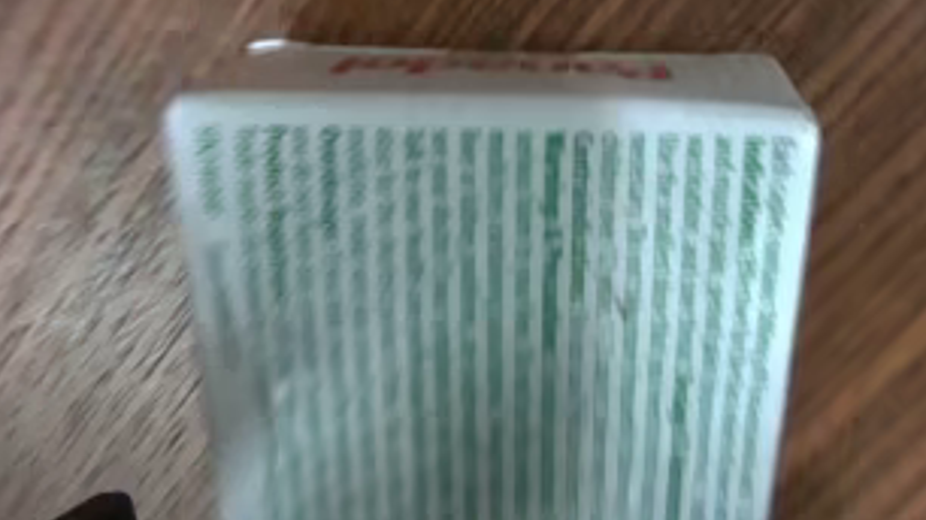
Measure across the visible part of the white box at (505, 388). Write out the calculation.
Physical size ≈ 4.9 cm
Edges: (207, 388), (785, 388)
Size in pixels = 785 − 207 = 578 px
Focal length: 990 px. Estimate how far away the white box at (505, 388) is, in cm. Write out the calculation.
Depth = focal length × physical size / size in pixels = 990 × 4.9 / 578 = 8.4 cm
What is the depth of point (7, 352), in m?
0.11
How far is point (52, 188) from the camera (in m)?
0.11
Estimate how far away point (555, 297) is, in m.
0.08
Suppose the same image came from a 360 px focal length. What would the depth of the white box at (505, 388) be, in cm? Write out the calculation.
Depth = focal length × physical size / size in pixels = 360 × 4.9 / 578 = 3.1 cm
